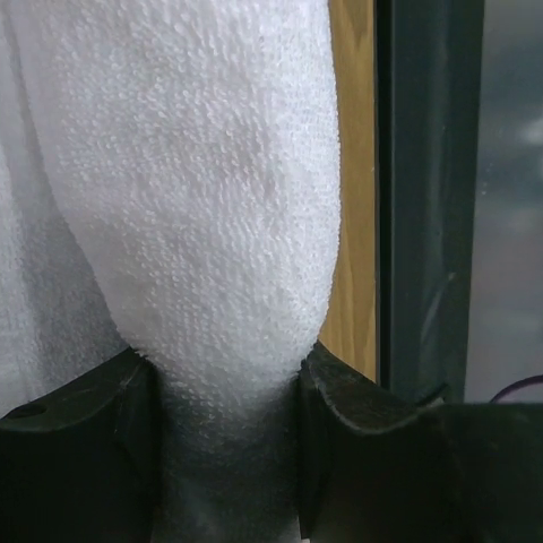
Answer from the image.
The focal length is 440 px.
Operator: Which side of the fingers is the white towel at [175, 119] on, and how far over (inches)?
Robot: For the white towel at [175, 119]: 0.4 in to the left.
